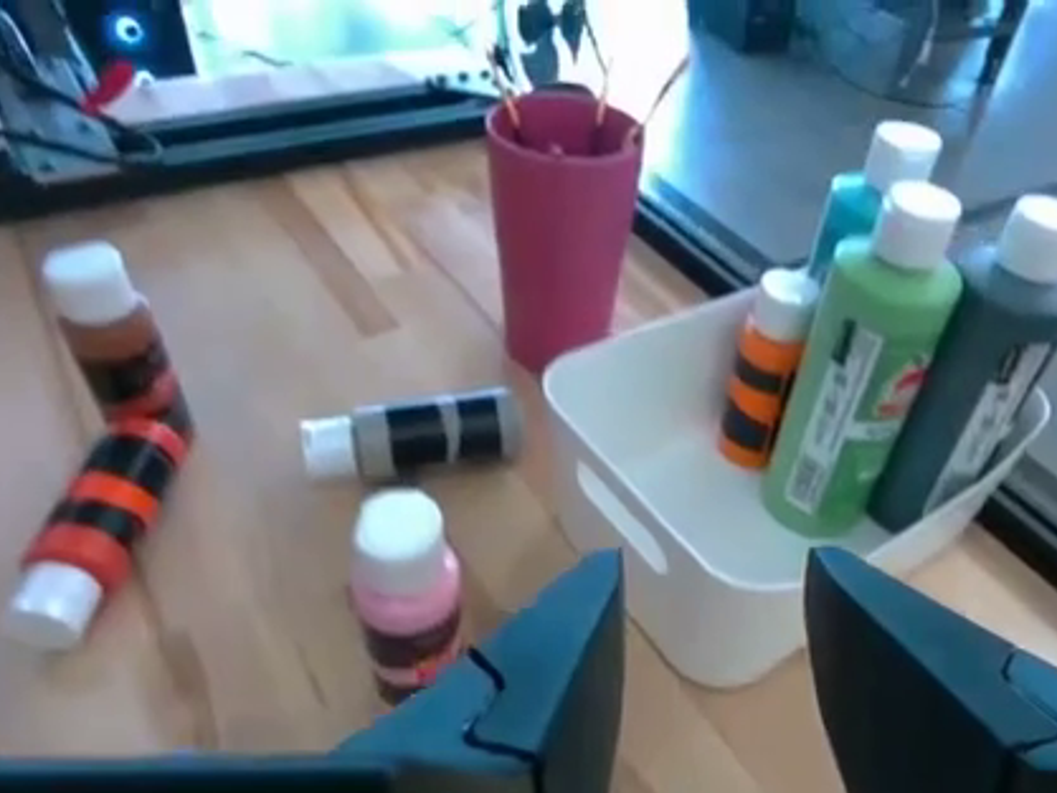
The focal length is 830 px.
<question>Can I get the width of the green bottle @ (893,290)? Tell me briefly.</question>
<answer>It measures about 5 centimeters.</answer>
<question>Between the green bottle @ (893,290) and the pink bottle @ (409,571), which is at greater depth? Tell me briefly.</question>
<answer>That would be the green bottle.</answer>
